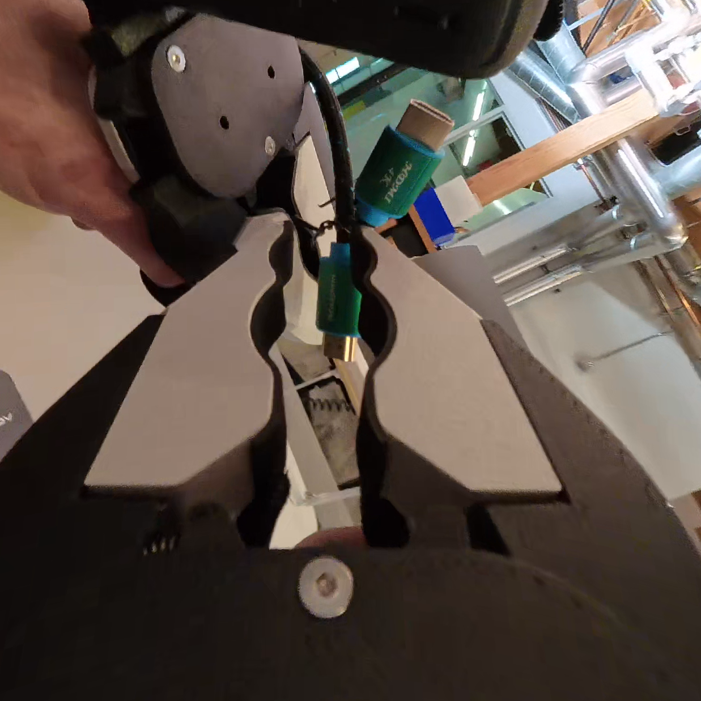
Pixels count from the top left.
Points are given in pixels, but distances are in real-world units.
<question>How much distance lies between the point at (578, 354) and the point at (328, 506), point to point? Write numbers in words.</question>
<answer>four hundred forty-seven centimetres</answer>
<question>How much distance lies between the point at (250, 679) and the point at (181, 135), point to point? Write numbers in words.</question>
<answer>eleven centimetres</answer>
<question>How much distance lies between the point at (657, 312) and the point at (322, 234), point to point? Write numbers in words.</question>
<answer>five hundred twenty centimetres</answer>
